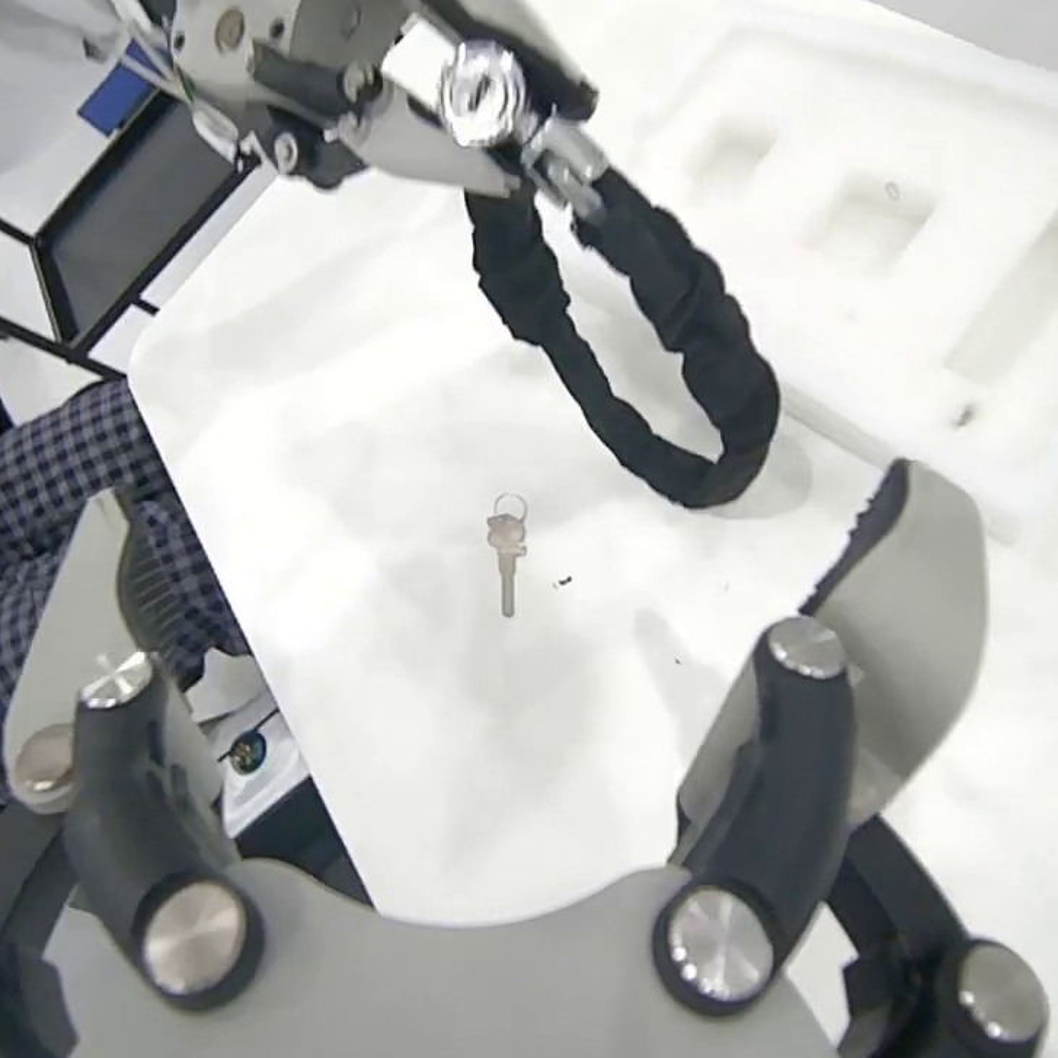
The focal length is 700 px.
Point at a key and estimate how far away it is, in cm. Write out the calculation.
Pixel: (507, 562)
Edges: (507, 494), (507, 617)
Size in the image = 617 - 494 = 123 px
Physical size ~ 7.7 cm
Depth = focal length * physical size / size in the image = 700 * 7.7 / 123 = 43.8 cm
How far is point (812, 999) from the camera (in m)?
0.291
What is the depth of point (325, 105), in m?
0.178
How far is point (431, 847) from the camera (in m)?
0.396
